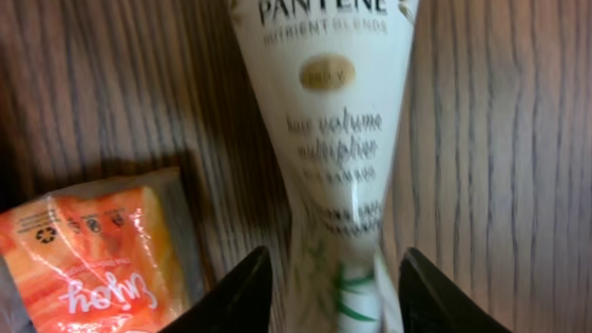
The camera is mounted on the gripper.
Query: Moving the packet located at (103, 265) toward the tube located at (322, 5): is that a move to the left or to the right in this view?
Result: right
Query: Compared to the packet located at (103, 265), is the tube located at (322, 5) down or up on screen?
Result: up
